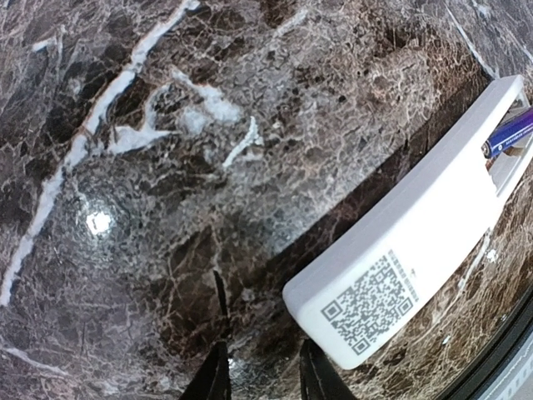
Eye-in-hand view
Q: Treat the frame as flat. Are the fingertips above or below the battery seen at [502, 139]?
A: below
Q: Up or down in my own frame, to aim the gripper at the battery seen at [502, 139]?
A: up
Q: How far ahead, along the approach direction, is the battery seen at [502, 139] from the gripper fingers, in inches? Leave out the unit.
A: 1.0
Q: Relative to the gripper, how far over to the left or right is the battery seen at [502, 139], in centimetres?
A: right 9.6
